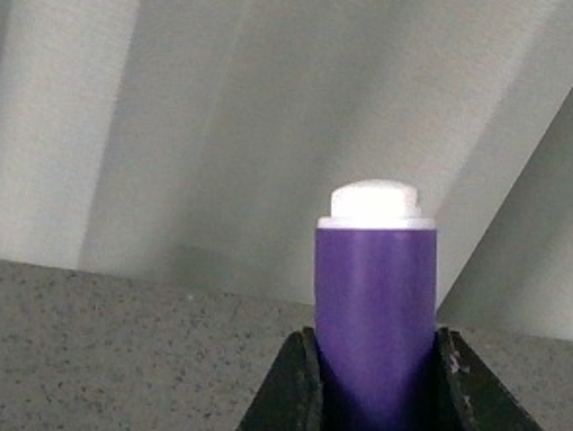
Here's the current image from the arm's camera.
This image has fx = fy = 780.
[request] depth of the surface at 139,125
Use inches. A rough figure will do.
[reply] Approximately 13 inches.
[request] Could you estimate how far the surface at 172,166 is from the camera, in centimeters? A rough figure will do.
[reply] 35 centimeters from the camera.
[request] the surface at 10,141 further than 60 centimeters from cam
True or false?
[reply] false
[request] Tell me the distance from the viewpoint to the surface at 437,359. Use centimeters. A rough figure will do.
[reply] About 9 centimeters.
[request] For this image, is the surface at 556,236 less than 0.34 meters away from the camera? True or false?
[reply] false
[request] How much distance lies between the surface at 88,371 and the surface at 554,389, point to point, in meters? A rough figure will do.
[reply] I'd say 0.25 meters.
